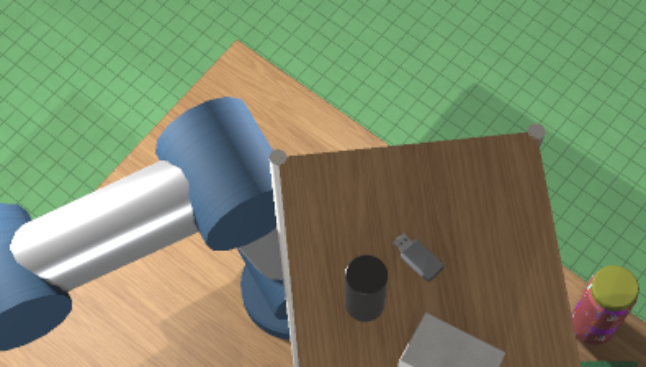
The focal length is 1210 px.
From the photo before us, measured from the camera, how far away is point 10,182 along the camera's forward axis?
8.656ft

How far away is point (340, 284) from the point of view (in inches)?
39.63

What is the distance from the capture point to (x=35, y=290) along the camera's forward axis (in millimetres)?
1231

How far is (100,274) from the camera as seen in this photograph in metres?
1.27

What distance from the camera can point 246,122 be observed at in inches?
49.21

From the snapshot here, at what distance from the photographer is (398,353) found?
3.218 ft
